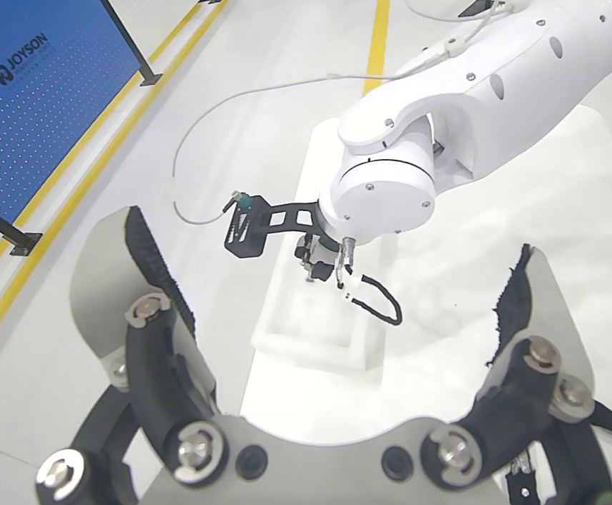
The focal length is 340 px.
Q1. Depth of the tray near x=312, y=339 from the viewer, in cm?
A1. 50.2 cm

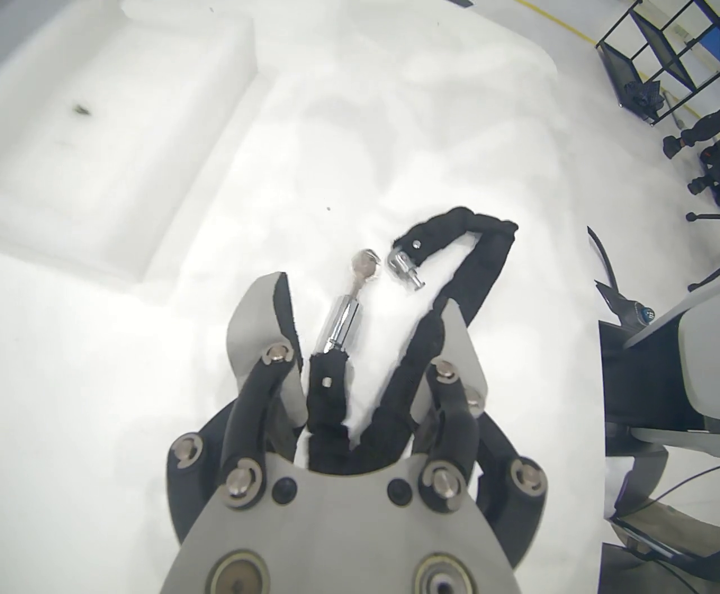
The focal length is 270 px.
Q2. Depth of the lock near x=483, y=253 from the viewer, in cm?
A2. 25.0 cm

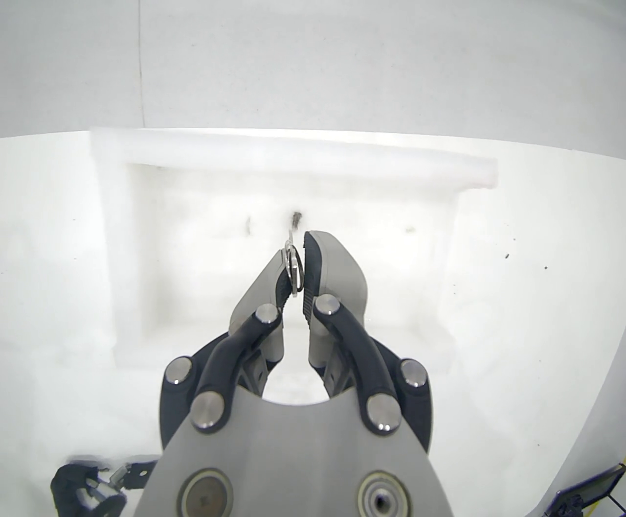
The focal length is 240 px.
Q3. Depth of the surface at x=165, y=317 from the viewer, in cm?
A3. 18.4 cm

